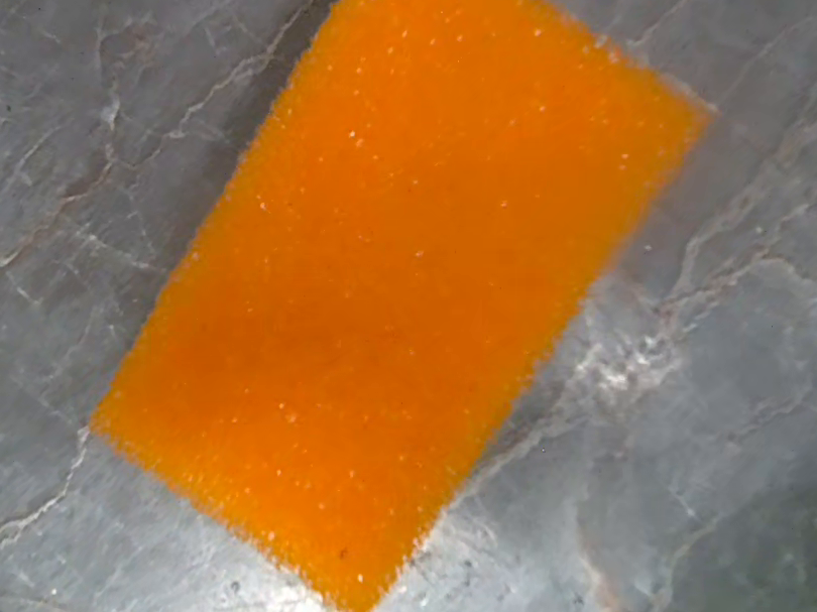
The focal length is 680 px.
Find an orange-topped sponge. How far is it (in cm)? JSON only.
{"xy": [395, 261], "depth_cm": 13.0}
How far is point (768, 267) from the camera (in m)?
0.143
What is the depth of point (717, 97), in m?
0.141
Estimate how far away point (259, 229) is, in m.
0.132
